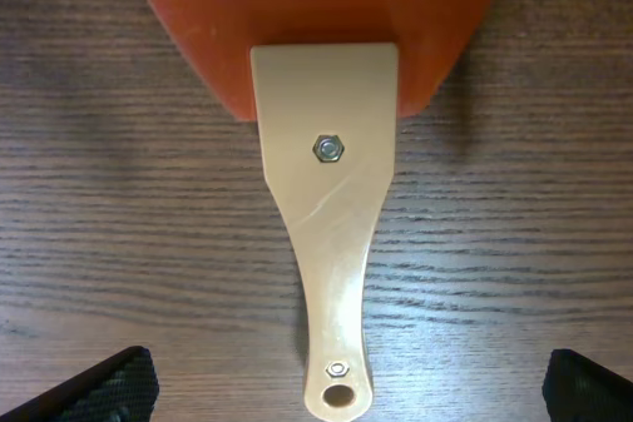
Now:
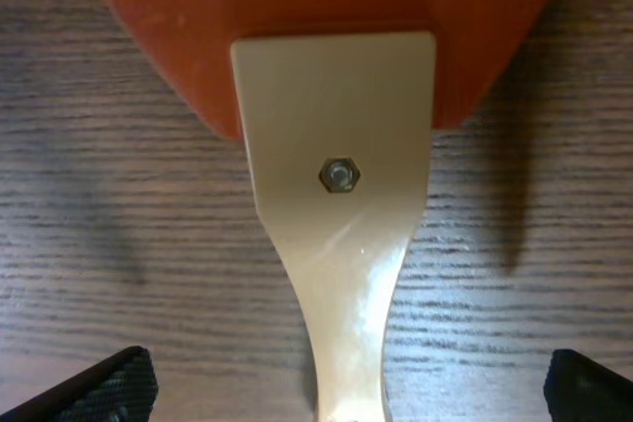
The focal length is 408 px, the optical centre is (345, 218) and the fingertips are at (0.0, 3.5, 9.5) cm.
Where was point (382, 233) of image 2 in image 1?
[361, 197]
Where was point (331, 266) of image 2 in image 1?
[321, 225]
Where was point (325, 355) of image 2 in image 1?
[316, 302]
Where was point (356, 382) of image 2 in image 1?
[341, 327]
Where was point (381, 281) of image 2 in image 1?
[360, 238]
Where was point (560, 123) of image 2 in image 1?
[498, 115]
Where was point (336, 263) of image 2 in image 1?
[325, 222]
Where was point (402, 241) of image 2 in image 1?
[377, 203]
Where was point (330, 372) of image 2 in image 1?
[319, 318]
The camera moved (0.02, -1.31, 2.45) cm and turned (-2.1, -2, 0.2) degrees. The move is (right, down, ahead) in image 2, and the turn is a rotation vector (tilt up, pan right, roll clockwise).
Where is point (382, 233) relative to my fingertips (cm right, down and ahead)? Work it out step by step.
Match in image 1: (361, 197)
Lens distortion: small
Without the rotation = (361, 197) rotated by (2.1, 2, -0.2) degrees = (375, 182)
Parallax in y = 182 - 233 = -51 px
Pixels from centre = 182 - 218 = -36 px
Depth = (focal length × move down - pixels from centre × move ahead) / parallax = (408 × (-1.31) - (-36) × 2.45) / (-51) = (-534.48 - (-88.2)) / (-51) = -446.28 / (-51) = 8.8 cm
Right of the camera = (x - centre x) × depth / focal length = (382 - 345) × 8.8 / 408 = 0.8 cm
Down from the camera = (y - centre y) × depth / focal length = (233 - 218) × 8.8 / 408 = 0.3 cm
From the fingertips = (right, down, depth) - fingertips = (0.8, 0.3, 8.8) - (0.0, 3.5, 9.5) = (0.8, -3.2, -0.7) cm
Between the fingers? no
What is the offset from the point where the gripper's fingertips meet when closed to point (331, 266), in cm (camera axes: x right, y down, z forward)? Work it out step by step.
Match in image 1: (321, 225)
Lens distortion: small
Without the rotation = (321, 225) rotated by (2.1, 2, -0.2) degrees = (335, 210)
Parallax in y = 210 - 266 = -56 px
Pixels from centre = 210 - 218 = -8 px
Depth = (focal length × move down - pixels from centre × move ahead) / parallax = (408 × (-1.31) - (-8) × 2.45) / (-56) = (-534.48 - (-19.6)) / (-56) = -514.88 / (-56) = 9.2 cm
Right of the camera = (x - centre x) × depth / focal length = (331 - 345) × 9.2 / 408 = -0.3 cm
Down from the camera = (y - centre y) × depth / focal length = (266 - 218) × 9.2 / 408 = 1.1 cm
From the fingertips = (right, down, depth) - fingertips = (-0.3, 1.1, 9.2) - (0.0, 3.5, 9.5) = (-0.3, -2.4, -0.3) cm
Between the fingers? no
